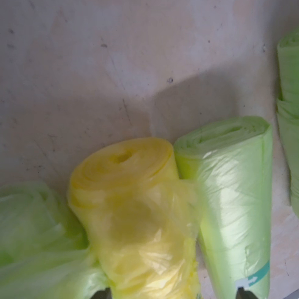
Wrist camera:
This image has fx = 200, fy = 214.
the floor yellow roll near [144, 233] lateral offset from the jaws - Left: 0.010 m
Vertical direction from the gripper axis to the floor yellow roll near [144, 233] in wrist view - Up
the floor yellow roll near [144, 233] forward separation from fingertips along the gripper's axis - 0.008 m
